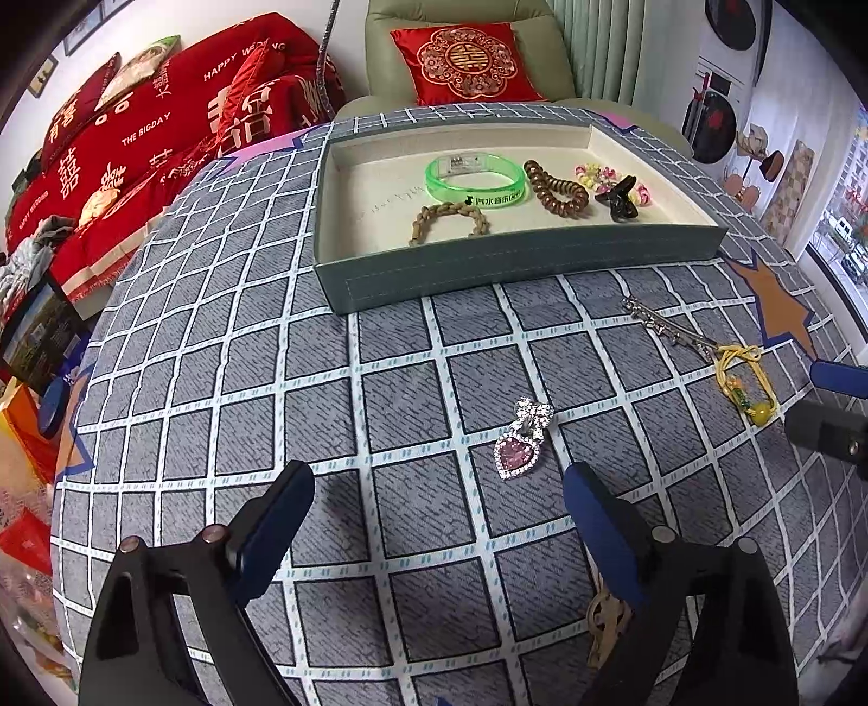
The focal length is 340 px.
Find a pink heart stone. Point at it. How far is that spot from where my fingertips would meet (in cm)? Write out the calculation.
Where the fingertips would meet: pixel (437, 459), depth ≈ 13.1 cm
Pink heart stone: pixel (516, 452), depth ≈ 12.1 cm
Ahead = object depth − fingertip depth = 12.1 − 13.1 = -1.0 cm
Right of the fingertips ≈ 3.0 cm
Down from the fingertips ≈ -0.5 cm
Total distance = √(ahead² + right² + down²) = √((-1.0)² + 3.0² + (-0.5)²) = 3.2 cm
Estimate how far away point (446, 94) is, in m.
0.736
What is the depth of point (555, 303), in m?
0.169
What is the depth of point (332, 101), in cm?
95.4
